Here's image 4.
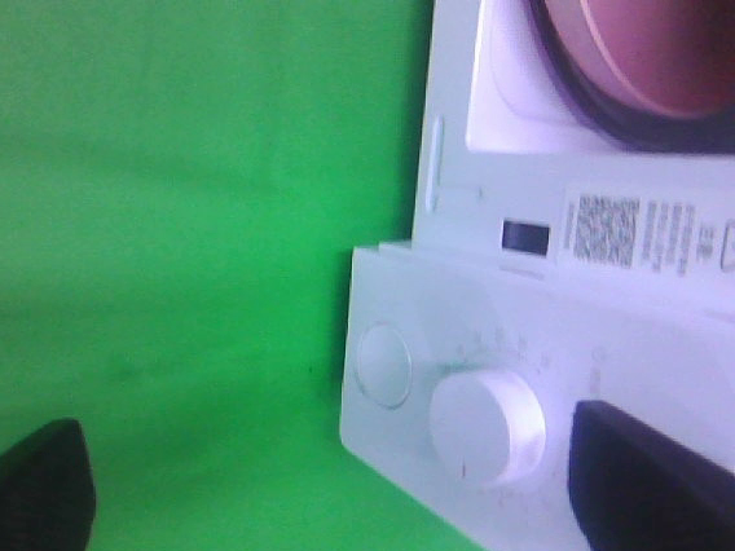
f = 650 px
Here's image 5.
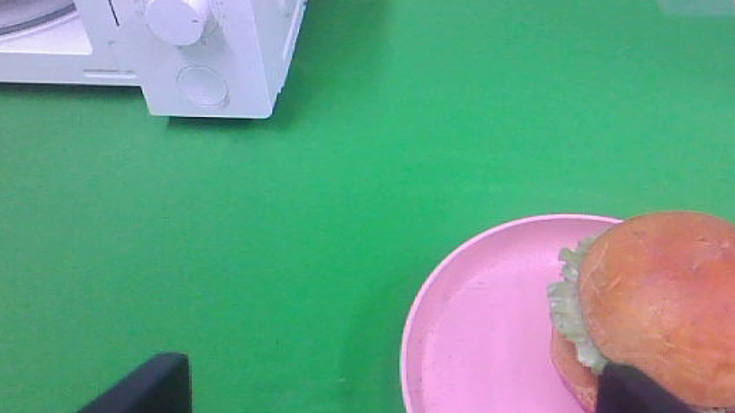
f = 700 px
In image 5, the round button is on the left.
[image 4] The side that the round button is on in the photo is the right.
